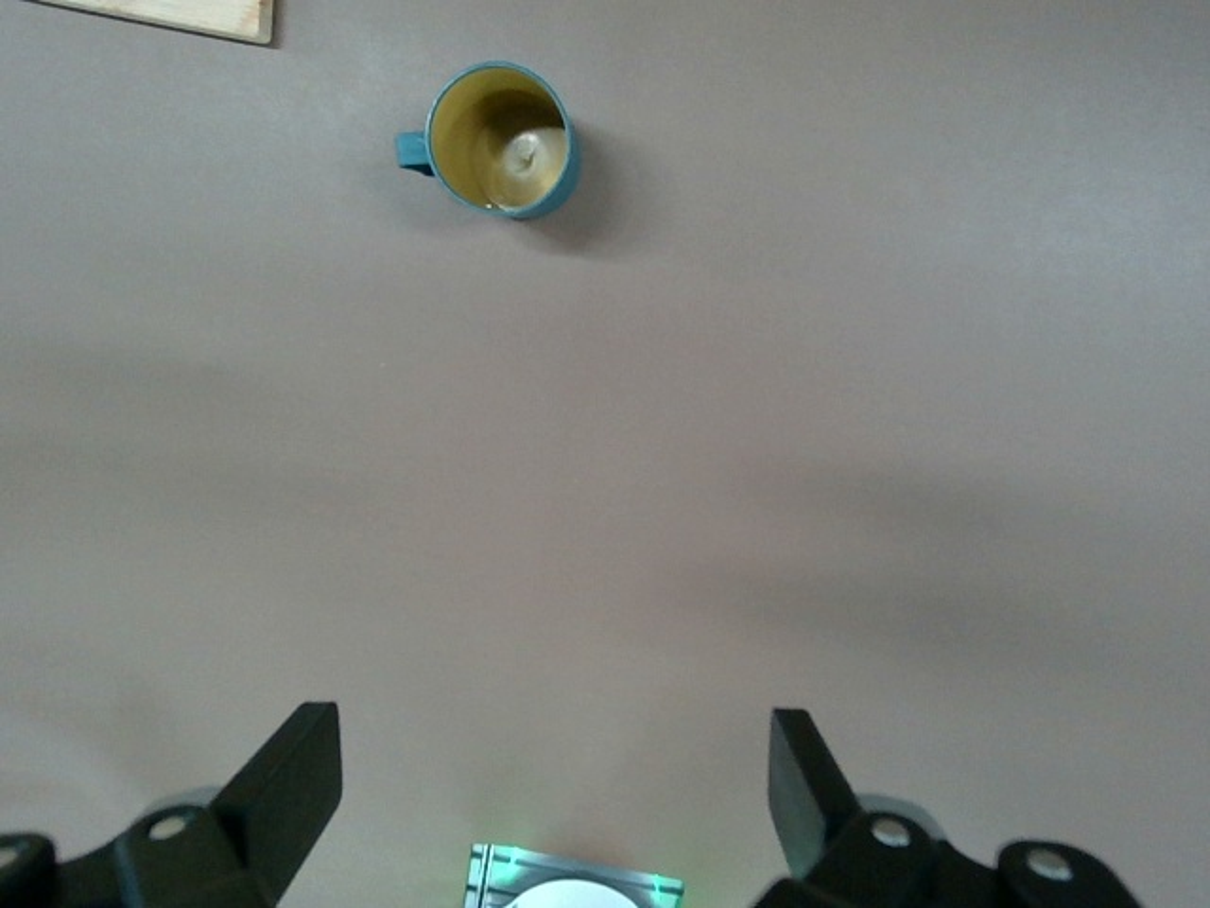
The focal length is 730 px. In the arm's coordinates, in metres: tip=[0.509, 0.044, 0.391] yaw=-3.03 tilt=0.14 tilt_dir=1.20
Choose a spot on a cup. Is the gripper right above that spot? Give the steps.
Cup: pixel (498, 140)
Going straight down, the gripper lands at: (624, 411)
Error right in the picture ≈ -0.085 m
Error up in the picture ≈ 0.187 m
Picture right, in the arm's axes = (cos(yaw), sin(yaw)) = (cos(-3.03), sin(-3.03)) = (-0.994, -0.111)
Picture up, in the arm's axes = (-sin(yaw), cos(yaw)) = (0.111, -0.994)
Move = error right · picture right + error up · picture up = -0.085 · (-0.994, -0.111) + 0.187 · (0.111, -0.994) = (0.105, -0.176) m
Goal = tip + move = (0.509, 0.044) + (0.105, -0.176) = (0.614, -0.132) m
Length of the move = √(0.105² + (-0.176)²) = 0.205 m
Lined up (within 0.02 m)? 0.205 ≥ 0.02, so no
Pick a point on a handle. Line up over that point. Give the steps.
Handle: pixel (409, 142)
Going straight down, the gripper lands at: (624, 411)
Error right in the picture ≈ -0.123 m
Error up in the picture ≈ 0.175 m
Picture right, in the arm's axes = (cos(yaw), sin(yaw)) = (cos(-3.03), sin(-3.03)) = (-0.994, -0.111)
Picture up, in the arm's axes = (-sin(yaw), cos(yaw)) = (0.111, -0.994)
Move = error right · picture right + error up · picture up = -0.123 · (-0.994, -0.111) + 0.175 · (0.111, -0.994) = (0.142, -0.160) m
Goal = tip + move = (0.509, 0.044) + (0.142, -0.160) = (0.651, -0.116) m
Length of the move = √(0.142² + (-0.160)²) = 0.214 m
Lined up before the move (within 0.02 m)? 0.214 ≥ 0.02, so no
